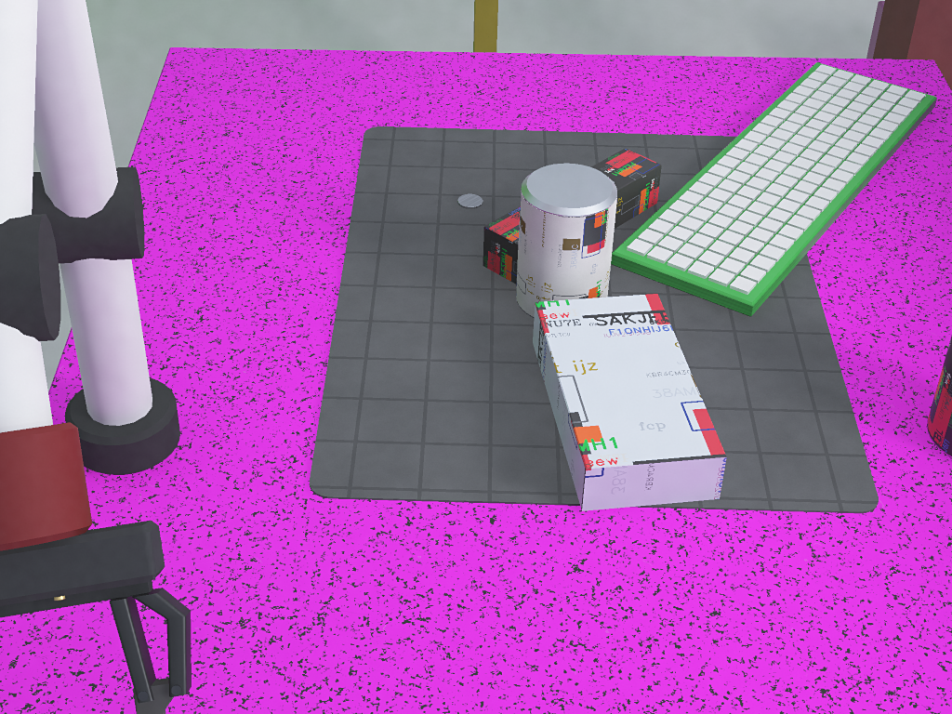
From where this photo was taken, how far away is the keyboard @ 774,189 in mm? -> From the viewpoint of this photo, the keyboard @ 774,189 is 1284 mm away.
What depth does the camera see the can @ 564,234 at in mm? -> The depth of the can @ 564,234 is 1087 mm.
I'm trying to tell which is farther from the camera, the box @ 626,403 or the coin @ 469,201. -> Of the box @ 626,403 and the coin @ 469,201, the one farther from the camera is the coin.
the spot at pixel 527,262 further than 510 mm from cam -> Yes
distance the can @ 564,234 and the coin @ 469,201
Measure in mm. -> The straight-line distance between the can @ 564,234 and the coin @ 469,201 is 216 mm.
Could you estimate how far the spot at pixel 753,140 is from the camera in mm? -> From where the picture was taken, the spot at pixel 753,140 is about 1352 mm away.
